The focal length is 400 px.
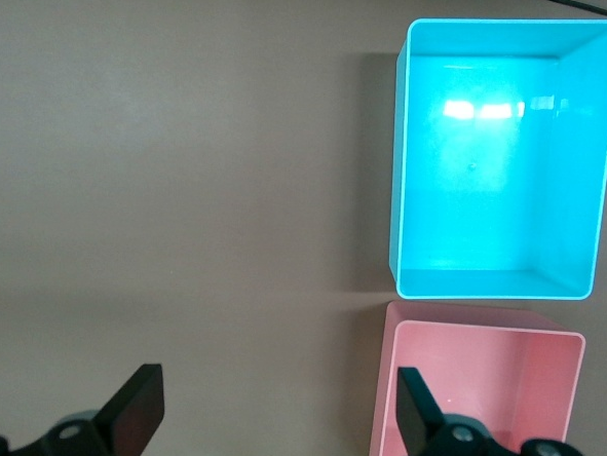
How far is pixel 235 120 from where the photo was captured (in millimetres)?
510

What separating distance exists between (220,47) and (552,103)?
0.443 metres

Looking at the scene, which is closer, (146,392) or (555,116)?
(146,392)

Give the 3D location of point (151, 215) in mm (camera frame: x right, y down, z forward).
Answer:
(-204, -17, 536)

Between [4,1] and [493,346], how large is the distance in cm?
79.3

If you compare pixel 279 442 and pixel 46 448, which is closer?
pixel 46 448

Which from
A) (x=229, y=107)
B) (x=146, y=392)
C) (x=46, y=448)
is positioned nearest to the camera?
(x=46, y=448)

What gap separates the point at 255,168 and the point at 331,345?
26.8 centimetres

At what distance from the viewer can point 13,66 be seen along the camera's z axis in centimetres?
50.8

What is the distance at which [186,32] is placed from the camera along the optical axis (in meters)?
0.496

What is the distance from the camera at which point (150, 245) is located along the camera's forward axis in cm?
54.4

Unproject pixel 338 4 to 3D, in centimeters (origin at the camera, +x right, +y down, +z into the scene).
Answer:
(4.3, -27.8, 49.2)

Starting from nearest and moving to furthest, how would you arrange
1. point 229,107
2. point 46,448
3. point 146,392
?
point 46,448 → point 146,392 → point 229,107

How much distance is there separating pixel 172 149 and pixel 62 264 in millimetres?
227

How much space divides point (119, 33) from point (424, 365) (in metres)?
0.604

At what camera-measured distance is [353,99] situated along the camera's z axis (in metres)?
0.508

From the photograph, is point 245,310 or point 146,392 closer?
point 146,392

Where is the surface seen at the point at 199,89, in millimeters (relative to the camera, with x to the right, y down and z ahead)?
(-132, -175, 506)

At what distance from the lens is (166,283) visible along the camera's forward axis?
21.76 inches

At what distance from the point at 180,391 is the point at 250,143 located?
0.373 m

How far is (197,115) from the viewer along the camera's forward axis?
20.12 inches

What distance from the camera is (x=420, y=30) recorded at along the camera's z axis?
418 millimetres

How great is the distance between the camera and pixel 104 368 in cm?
57.9
